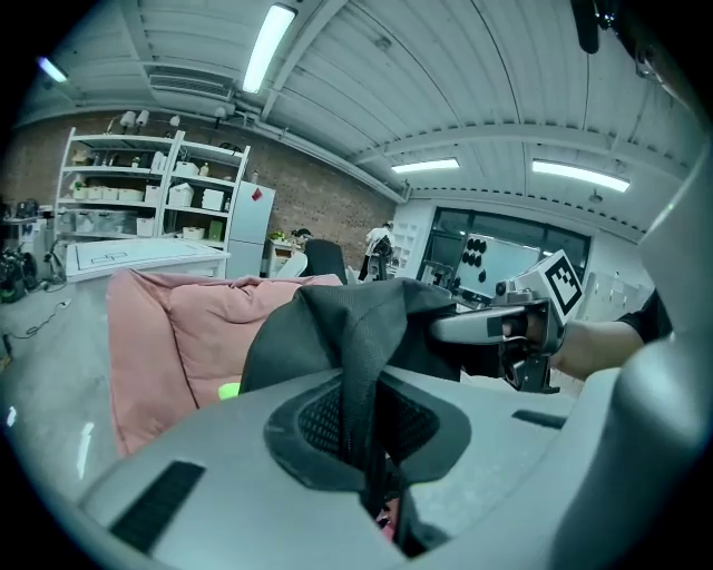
1. Is the spot at pixel (373, 174) further away from the camera than the backpack @ (363, 380)? (Y/N)
Y
2. Of the spot at pixel (290, 245) and the spot at pixel (325, 180), which is a longer way from the camera?
the spot at pixel (325, 180)
3. Which has the larger distance to the camera, the spot at pixel (252, 238) or the spot at pixel (453, 178)?
the spot at pixel (453, 178)
4. Estimate depth: the spot at pixel (409, 148). (in feet) Round it.
approx. 7 feet
5. Along the viewing direction, how far away is the spot at pixel (507, 272), in feet? Round it.
approx. 10 feet
6. Roughly how far is the backpack @ (363, 380) from the spot at pixel (290, 245) in the actual scene, in feet? Round it.
approx. 10 feet
7. Let me check the distance from the spot at pixel (373, 174) to the spot at pixel (325, 180). (in feet) Round it.
approx. 4 feet
